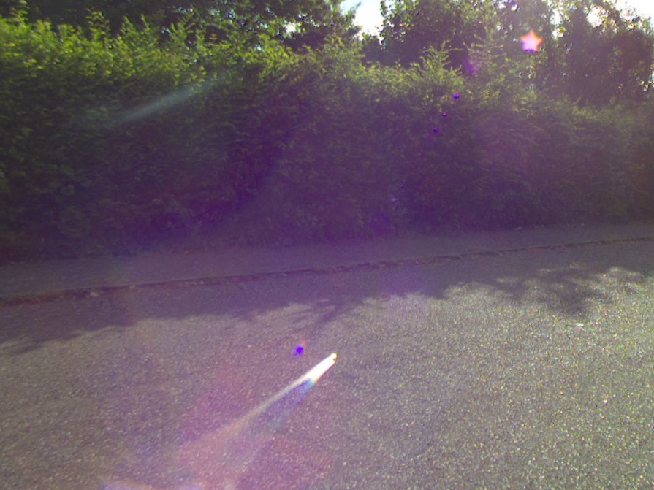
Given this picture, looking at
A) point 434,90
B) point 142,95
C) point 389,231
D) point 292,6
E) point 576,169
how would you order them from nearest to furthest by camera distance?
1. point 142,95
2. point 389,231
3. point 434,90
4. point 576,169
5. point 292,6

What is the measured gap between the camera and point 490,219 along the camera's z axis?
1196cm

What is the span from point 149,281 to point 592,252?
20.7 feet

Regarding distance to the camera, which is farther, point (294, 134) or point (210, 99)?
point (294, 134)

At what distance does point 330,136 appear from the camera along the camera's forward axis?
1000 cm

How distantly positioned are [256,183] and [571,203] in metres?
6.65

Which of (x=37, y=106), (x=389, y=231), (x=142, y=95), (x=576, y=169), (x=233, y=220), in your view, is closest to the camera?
(x=37, y=106)

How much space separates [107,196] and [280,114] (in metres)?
2.43

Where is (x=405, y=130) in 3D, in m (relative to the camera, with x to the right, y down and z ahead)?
(1.18, -1.64, 10.68)

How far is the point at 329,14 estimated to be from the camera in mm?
18239

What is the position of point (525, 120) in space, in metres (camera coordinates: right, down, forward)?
(3.41, -2.04, 12.07)

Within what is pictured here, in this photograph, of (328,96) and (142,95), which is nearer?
(142,95)

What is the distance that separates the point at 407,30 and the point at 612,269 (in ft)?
34.1

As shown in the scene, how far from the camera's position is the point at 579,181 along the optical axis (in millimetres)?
13444

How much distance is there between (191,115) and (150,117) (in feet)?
1.64

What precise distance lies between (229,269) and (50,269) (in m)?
1.71

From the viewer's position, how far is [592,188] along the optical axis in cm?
1359

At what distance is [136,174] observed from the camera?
8.58 m

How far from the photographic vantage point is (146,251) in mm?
8618

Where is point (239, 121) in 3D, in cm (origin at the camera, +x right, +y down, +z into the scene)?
(-110, -151, 929)

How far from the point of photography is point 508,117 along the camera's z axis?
11886mm

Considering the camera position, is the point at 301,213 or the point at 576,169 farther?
the point at 576,169

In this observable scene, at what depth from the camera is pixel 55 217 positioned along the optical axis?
8.26m
